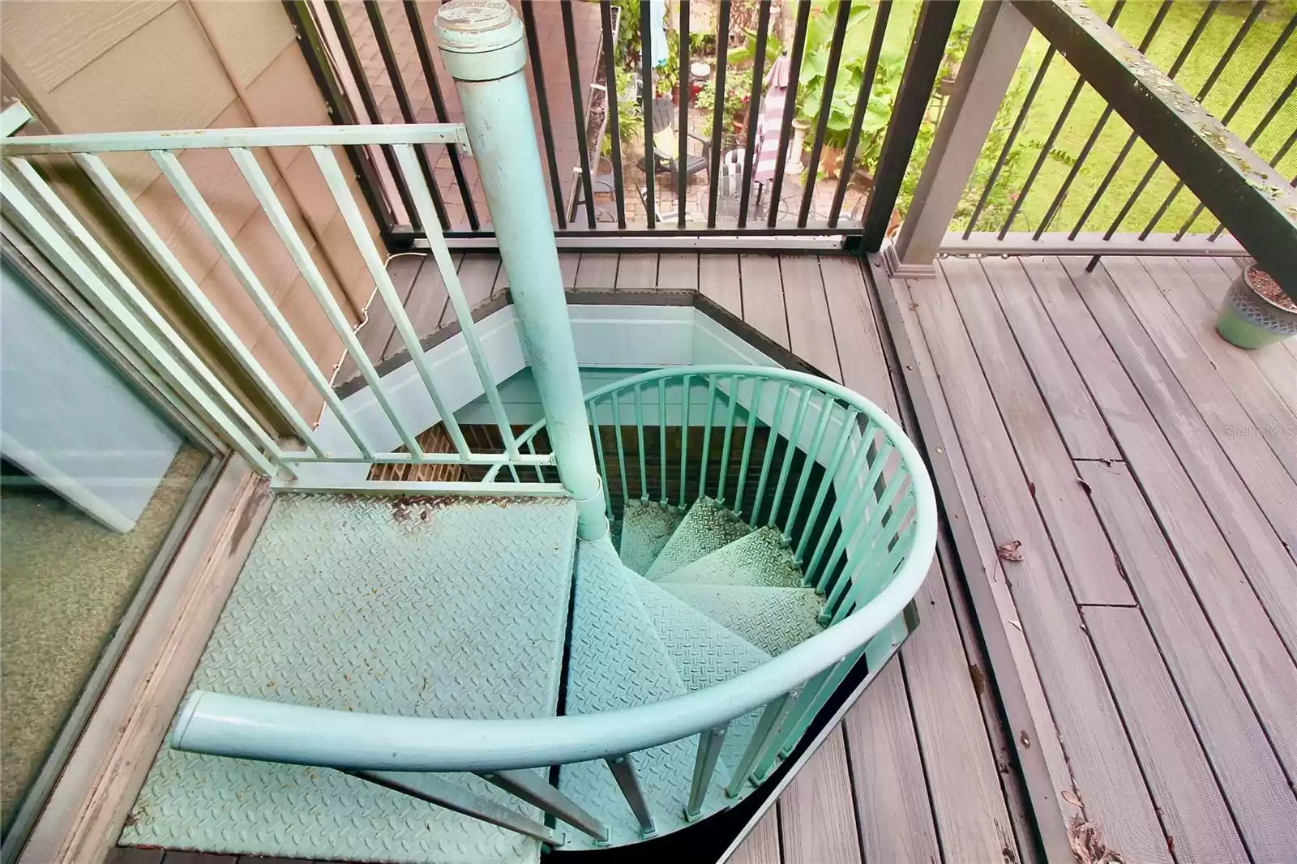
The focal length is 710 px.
Need the farther of the weathered deck plank at pixel column 1037, row 440 and the curved handrail at pixel column 566, row 733 from the camera.

weathered deck plank

Between the curved handrail at pixel column 566, row 733 and the weathered deck plank at pixel column 1037, row 440, how far is it (meters)? Just the number.

1.69

